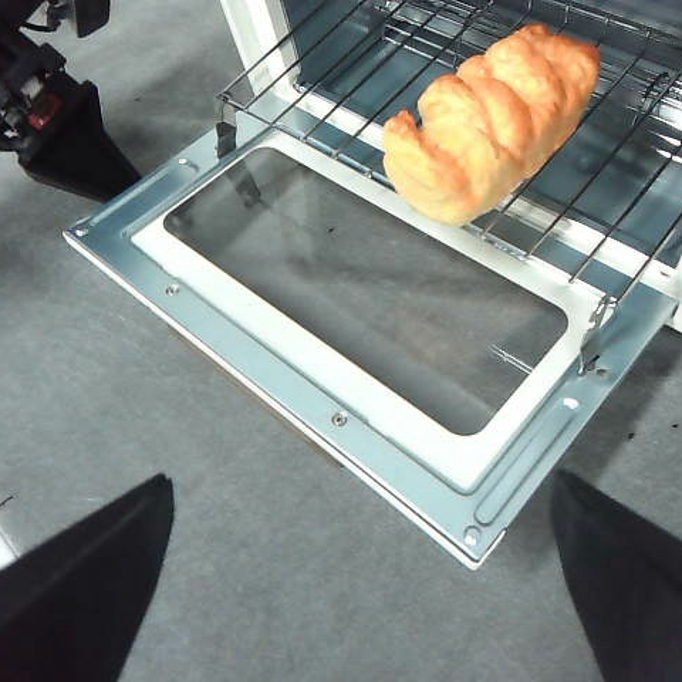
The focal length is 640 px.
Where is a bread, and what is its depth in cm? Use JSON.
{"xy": [499, 114], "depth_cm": 26.8}
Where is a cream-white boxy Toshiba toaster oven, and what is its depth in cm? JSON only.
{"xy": [442, 355], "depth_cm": 35.9}
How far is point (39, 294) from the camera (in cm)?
42.5
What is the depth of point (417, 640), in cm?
29.0
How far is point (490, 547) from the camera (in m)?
0.26
